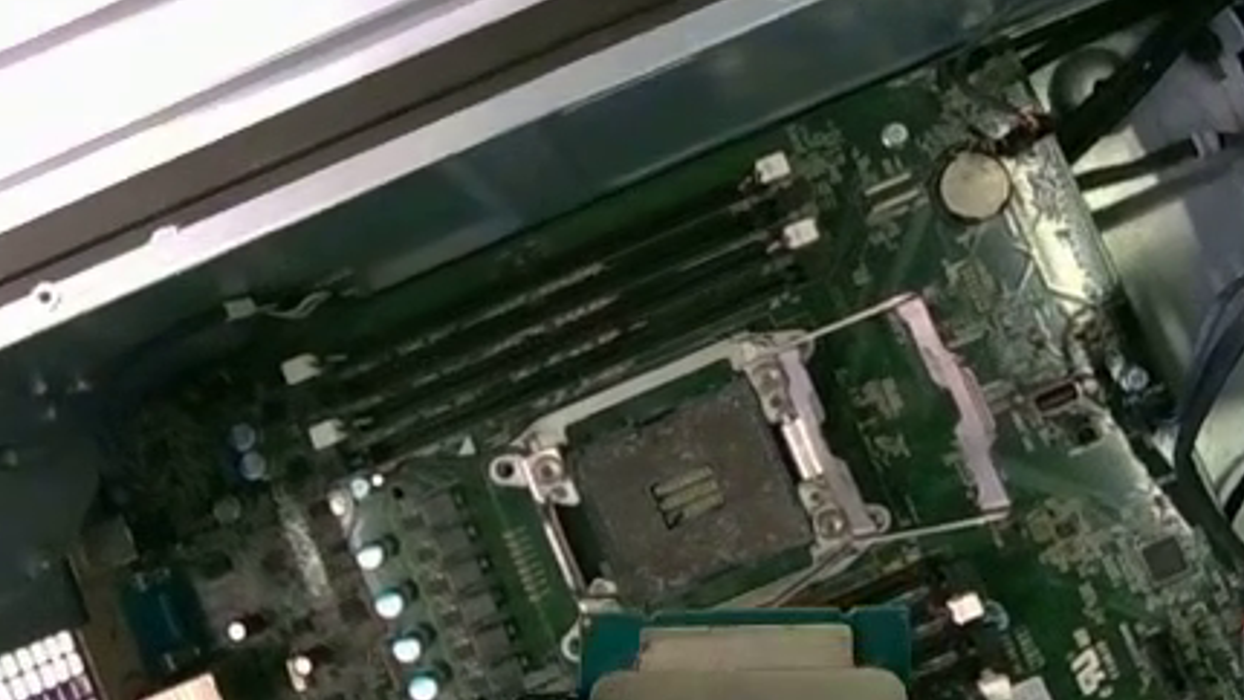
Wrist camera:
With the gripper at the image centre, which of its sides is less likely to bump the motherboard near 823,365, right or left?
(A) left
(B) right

(A)

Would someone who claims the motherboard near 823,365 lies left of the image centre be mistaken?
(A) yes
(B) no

(A)

